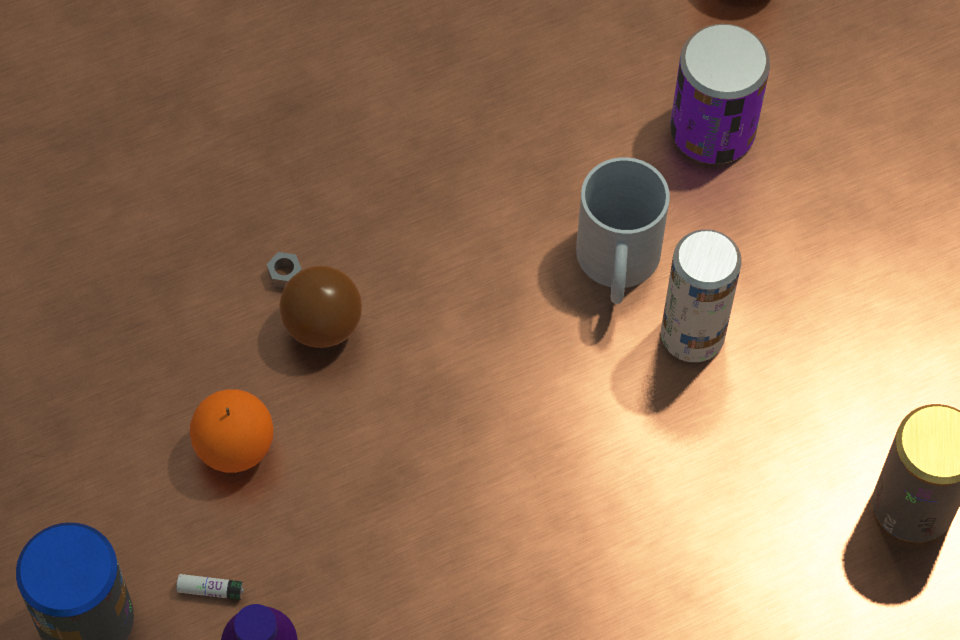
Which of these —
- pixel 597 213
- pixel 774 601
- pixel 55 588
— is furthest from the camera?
pixel 597 213

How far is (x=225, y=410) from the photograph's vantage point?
72.81 inches

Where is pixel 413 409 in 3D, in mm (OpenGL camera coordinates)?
(-54, -72, -1918)

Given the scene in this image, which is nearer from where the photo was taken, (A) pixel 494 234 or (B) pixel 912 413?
(B) pixel 912 413

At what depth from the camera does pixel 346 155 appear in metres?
2.03

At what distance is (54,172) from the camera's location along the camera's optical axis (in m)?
2.02

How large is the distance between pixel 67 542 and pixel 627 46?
682mm

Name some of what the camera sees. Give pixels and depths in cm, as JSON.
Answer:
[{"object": "nut", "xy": [280, 262], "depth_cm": 197.2}, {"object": "battery", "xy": [210, 586], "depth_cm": 183.1}]

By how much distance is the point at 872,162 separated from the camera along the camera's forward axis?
2031 mm

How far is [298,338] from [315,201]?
150 millimetres

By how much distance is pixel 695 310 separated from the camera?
1.86 m

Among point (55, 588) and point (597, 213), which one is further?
point (597, 213)

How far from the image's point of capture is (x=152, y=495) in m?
1.88

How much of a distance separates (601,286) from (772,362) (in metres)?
0.15

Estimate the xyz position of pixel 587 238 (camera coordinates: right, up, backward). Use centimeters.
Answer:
(8.7, 6.6, -192.9)

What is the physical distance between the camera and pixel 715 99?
76.24 inches

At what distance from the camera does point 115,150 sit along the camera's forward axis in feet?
6.66

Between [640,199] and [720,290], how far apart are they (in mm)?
167
